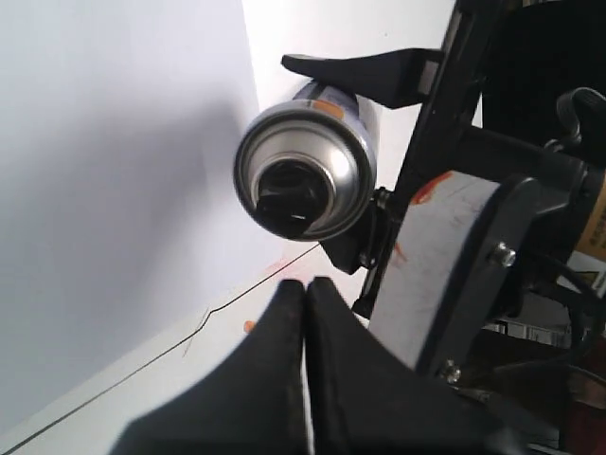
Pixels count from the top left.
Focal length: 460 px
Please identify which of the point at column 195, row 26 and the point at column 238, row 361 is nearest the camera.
the point at column 238, row 361
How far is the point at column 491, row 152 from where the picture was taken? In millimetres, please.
200 mm
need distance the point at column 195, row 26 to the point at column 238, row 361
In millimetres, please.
245 mm
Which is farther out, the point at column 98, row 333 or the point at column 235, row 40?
the point at column 235, row 40
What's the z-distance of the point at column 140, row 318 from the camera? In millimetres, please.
268 mm
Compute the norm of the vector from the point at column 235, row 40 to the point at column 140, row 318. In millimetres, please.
181 mm
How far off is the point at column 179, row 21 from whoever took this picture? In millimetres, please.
268 mm
